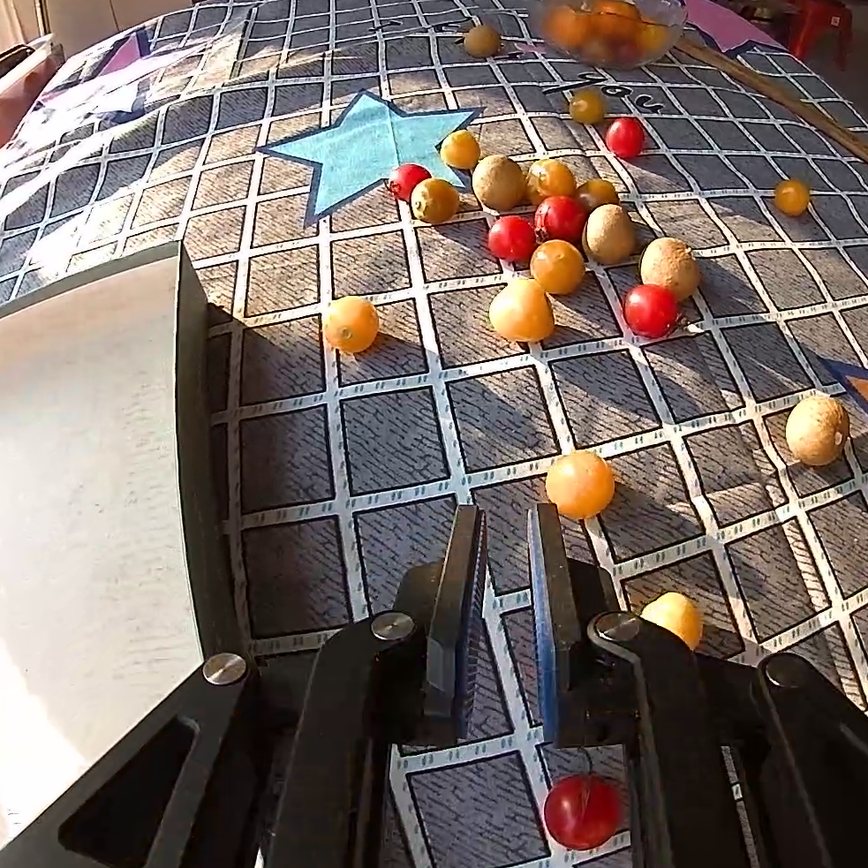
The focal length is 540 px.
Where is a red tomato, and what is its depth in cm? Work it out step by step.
Position in the image: (651, 308)
Edges: (623, 310), (678, 310)
Span in pixels = 678 - 623 = 55 px
Physical span ≈ 2.2 cm
Distance from the camera = focal length · physical span / span in pixels = 540 · 2.2 / 55 = 21.6 cm
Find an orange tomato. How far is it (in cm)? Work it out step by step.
Position in the image: (351, 320)
Edges: (322, 325), (378, 325)
Span in pixels = 378 - 322 = 56 px
Physical span ≈ 2.1 cm
Distance from the camera = focal length · physical span / span in pixels = 540 · 2.1 / 56 = 20.2 cm
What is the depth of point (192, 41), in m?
0.391
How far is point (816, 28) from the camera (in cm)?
166.7
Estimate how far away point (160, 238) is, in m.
0.236
